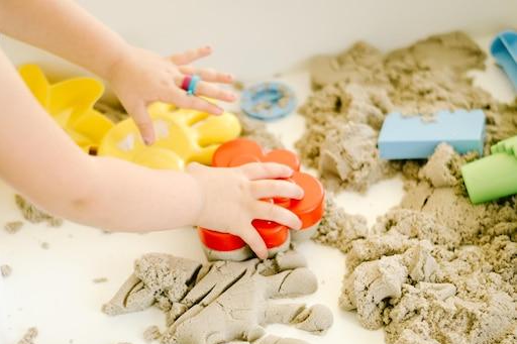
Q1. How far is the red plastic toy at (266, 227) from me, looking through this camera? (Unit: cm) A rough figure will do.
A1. Around 94 centimetres.

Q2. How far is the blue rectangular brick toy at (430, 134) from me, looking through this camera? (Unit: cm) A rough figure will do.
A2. Around 101 centimetres.

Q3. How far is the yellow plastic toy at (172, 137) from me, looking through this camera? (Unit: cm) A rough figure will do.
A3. Around 104 centimetres.

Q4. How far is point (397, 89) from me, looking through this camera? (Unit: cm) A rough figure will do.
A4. Around 110 centimetres.

